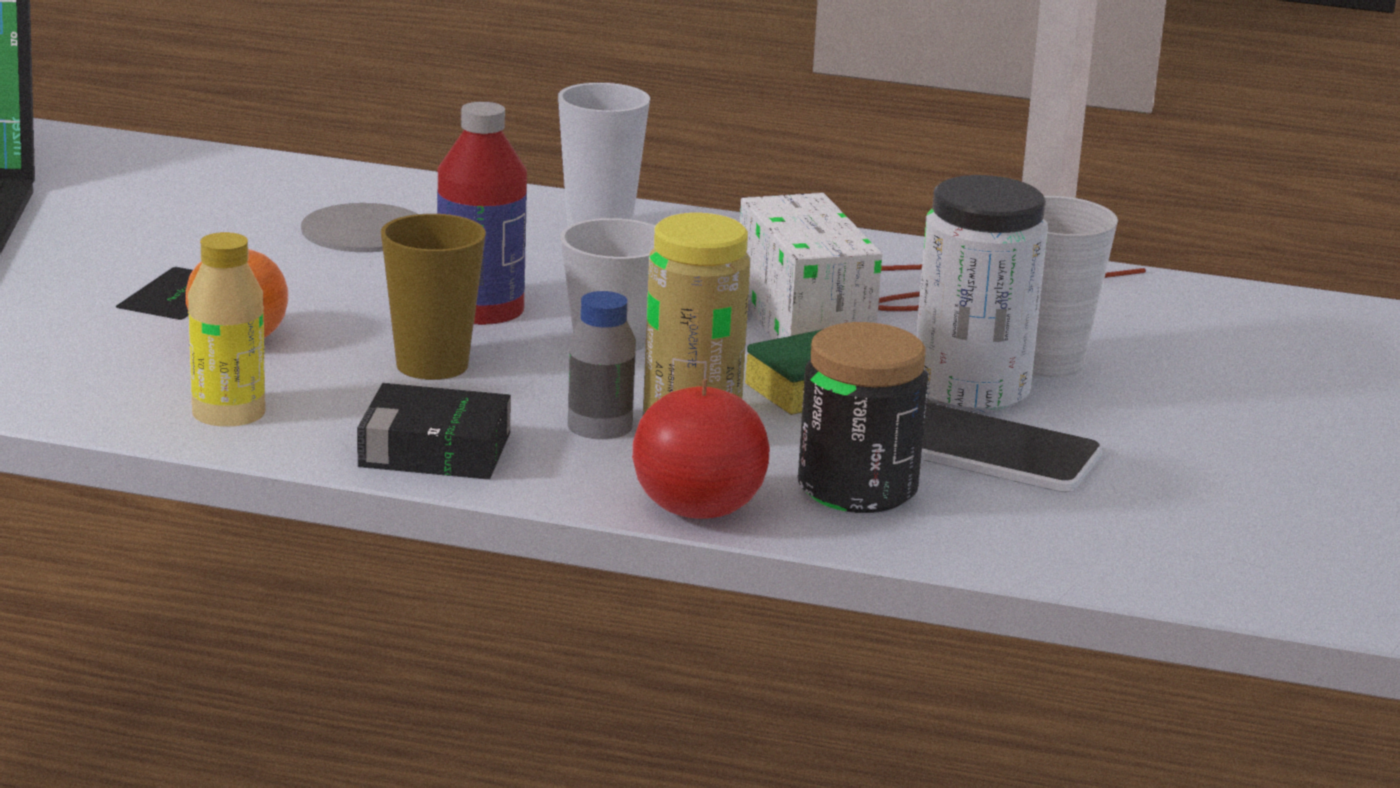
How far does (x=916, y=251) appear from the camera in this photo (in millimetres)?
2099

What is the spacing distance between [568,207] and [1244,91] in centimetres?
268.5

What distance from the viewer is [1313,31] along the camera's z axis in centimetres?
488.7

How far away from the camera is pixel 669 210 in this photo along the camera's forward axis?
2.16m

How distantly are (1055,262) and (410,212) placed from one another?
21.28 inches

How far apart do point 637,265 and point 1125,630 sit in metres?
0.46

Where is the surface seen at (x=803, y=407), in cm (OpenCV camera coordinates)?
(6.4, 0.8, 168.6)

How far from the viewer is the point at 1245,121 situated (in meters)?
4.40

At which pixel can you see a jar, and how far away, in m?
[696, 305], 1.715 m

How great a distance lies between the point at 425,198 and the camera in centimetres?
215.5

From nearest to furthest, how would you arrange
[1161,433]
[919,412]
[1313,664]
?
[1313,664], [919,412], [1161,433]

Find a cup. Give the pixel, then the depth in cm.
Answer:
[432, 291], 180.3 cm

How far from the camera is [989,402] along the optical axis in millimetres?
1823

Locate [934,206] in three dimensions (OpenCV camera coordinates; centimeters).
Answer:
(15.5, -12.4, 180.1)

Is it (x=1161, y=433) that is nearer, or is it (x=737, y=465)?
(x=737, y=465)

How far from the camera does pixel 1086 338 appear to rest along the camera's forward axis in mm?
1888

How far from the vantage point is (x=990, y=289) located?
1.79 m

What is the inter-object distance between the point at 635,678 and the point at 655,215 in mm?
693

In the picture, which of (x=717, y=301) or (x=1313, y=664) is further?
(x=717, y=301)
